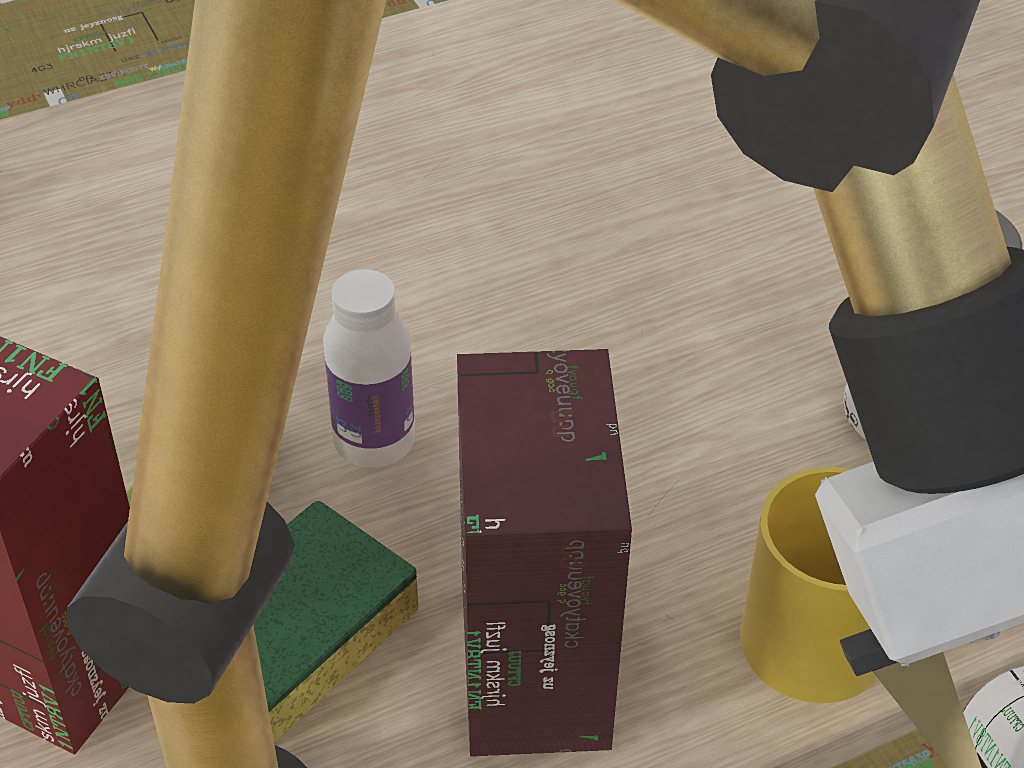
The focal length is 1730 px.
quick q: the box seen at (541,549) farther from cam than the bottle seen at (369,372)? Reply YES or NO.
NO.

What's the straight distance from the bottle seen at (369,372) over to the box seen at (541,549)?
Roughly 20 cm in a straight line.

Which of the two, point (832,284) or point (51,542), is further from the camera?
Point (832,284), it's more distant.

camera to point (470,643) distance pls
Estimated at 71 cm.

